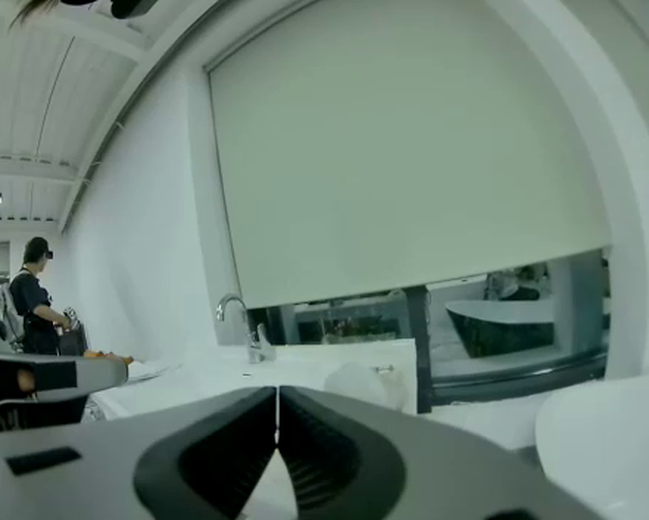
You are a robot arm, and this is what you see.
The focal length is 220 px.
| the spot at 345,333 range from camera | 143.8 cm |
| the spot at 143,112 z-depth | 111.5 cm |
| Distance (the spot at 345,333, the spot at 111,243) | 195.3 cm |
